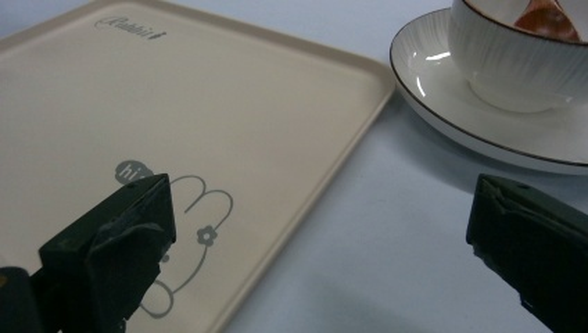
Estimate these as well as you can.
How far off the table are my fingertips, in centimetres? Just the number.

6.2

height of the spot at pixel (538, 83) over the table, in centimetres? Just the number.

5.0

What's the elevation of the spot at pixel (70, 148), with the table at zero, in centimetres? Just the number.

0.0

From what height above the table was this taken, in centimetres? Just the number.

15.3

